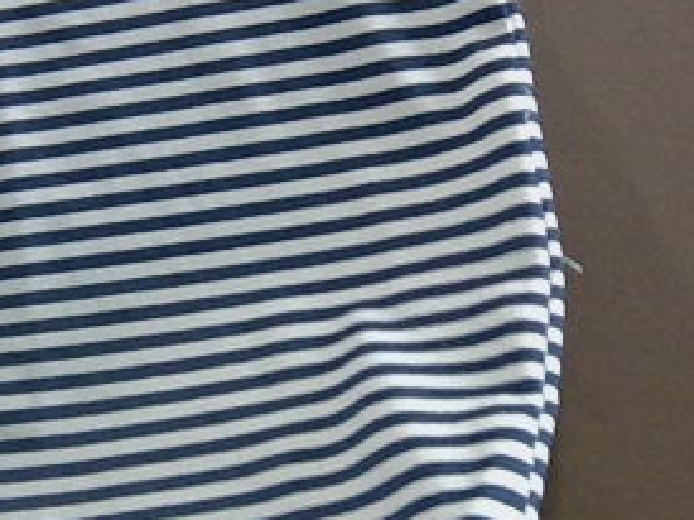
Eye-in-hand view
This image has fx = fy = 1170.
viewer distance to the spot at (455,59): 241 millimetres
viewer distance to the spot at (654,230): 233 millimetres
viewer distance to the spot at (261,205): 249 millimetres
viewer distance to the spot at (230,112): 251 millimetres
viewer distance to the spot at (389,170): 244 millimetres
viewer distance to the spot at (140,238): 253 millimetres
